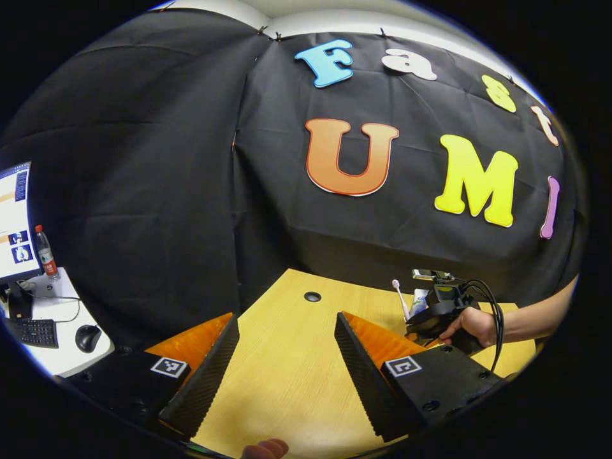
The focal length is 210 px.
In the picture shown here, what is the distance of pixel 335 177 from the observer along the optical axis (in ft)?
2.23

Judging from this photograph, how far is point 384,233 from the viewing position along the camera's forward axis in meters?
0.65

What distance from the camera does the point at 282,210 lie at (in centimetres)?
73.7

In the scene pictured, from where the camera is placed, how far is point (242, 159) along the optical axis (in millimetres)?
715

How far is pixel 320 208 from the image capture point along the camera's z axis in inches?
27.99

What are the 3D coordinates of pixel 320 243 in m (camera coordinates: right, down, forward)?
(0.053, 0.059, 0.733)

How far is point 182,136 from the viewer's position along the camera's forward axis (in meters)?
0.52

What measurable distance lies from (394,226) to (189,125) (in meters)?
0.81

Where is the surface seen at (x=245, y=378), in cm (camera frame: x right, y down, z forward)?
(-10.5, 31.2, 26.0)

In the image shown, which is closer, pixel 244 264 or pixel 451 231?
pixel 451 231

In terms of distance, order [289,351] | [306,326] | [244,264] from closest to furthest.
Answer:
[289,351]
[306,326]
[244,264]

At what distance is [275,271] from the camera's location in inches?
32.96

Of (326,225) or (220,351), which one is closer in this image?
(220,351)

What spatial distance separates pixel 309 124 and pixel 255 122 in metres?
0.21

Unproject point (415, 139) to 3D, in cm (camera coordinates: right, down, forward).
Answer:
(38.1, -34.7, 55.7)

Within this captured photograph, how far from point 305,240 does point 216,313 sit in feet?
1.78

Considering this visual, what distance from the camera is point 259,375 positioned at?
0.28 m

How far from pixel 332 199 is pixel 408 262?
37.3cm

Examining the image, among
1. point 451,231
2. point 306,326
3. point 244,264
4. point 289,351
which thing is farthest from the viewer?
point 244,264

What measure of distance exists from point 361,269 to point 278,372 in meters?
0.51

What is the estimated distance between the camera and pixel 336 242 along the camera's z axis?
0.71 meters

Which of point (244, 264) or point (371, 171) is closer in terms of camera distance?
point (371, 171)

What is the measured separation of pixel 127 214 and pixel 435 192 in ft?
3.26
